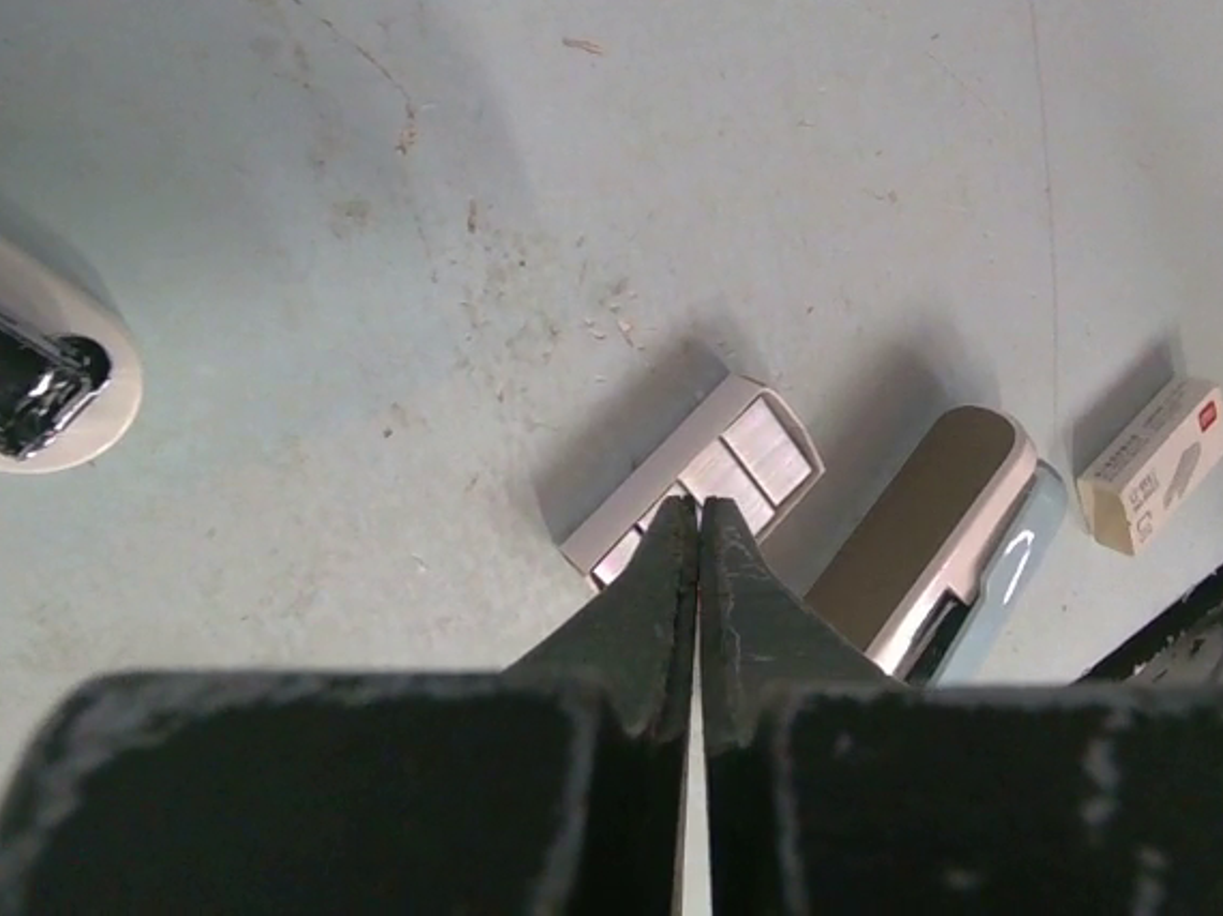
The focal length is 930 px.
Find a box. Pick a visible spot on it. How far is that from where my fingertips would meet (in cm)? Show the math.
Where the fingertips would meet: at (697, 513), depth ≈ 14.9 cm
Box: at (1151, 466), depth ≈ 28.2 cm
Ahead = object depth - fingertip depth = 28.2 - 14.9 = 13.3 cm
Right of the fingertips ≈ 13.7 cm
Down from the fingertips ≈ 0.2 cm
Straight-line distance = √(ahead² + right² + down²) = √(13.3² + 13.7² + 0.2²) = 19.1 cm
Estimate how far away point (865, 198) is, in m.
0.21
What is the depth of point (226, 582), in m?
0.16
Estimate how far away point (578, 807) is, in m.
0.04
